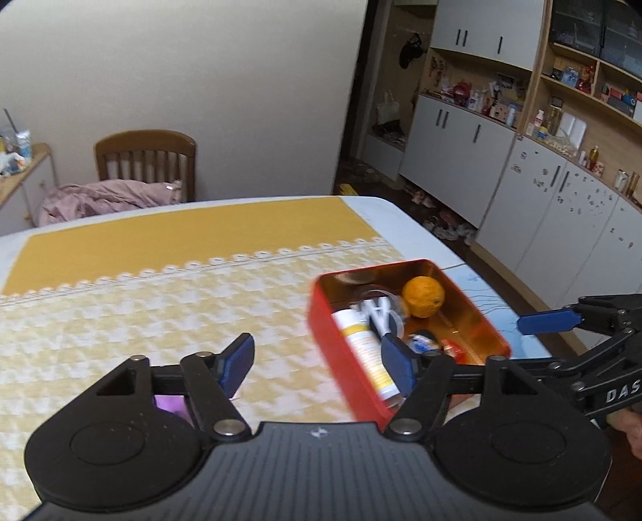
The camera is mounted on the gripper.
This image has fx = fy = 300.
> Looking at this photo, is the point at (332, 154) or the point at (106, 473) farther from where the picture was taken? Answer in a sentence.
Given the point at (332, 154) and the point at (106, 473), the farther one from the lens is the point at (332, 154).
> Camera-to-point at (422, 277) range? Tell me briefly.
The depth of the point at (422, 277) is 372 mm.
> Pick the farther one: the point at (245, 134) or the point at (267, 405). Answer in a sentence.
When the point at (245, 134) and the point at (267, 405) are compared by camera distance, the farther is the point at (245, 134).
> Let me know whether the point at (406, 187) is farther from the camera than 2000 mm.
Yes
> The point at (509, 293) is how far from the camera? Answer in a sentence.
The camera sees the point at (509, 293) at a depth of 1749 mm.
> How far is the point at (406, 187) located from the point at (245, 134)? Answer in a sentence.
The Euclidean distance from the point at (406, 187) to the point at (245, 134) measures 1985 mm.
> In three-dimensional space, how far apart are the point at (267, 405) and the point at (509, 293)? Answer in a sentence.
The direct distance between the point at (267, 405) and the point at (509, 293) works out to 2006 mm.
